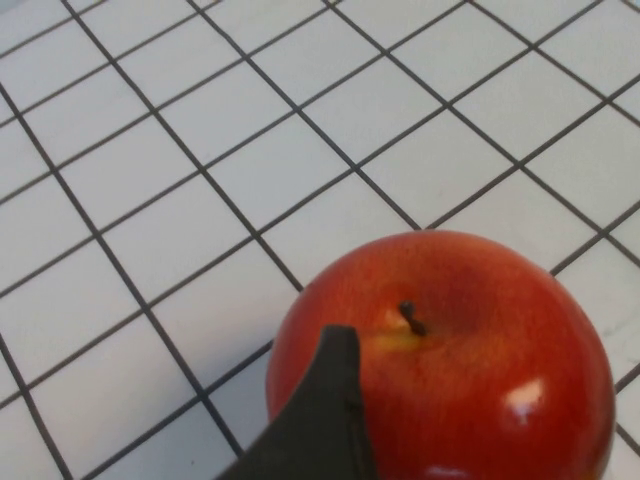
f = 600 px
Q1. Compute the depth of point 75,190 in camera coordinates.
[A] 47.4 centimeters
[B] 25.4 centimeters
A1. [B] 25.4 centimeters

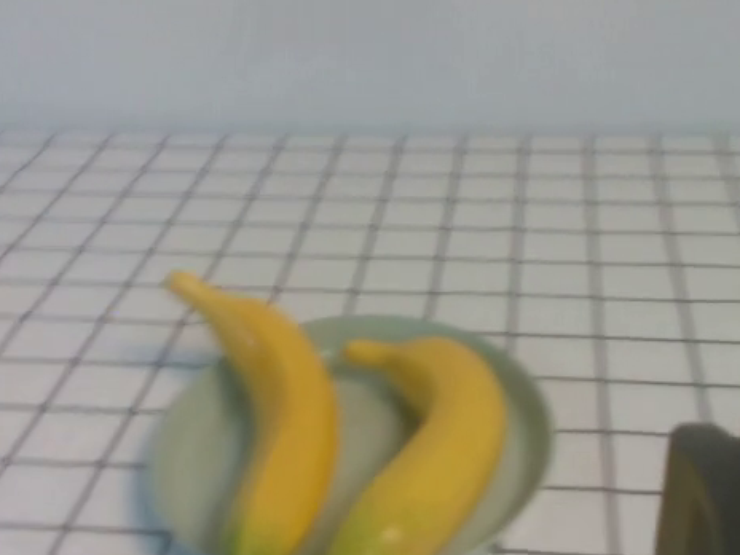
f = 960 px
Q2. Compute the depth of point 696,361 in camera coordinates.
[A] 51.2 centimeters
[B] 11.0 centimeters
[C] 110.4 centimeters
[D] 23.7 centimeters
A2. [A] 51.2 centimeters

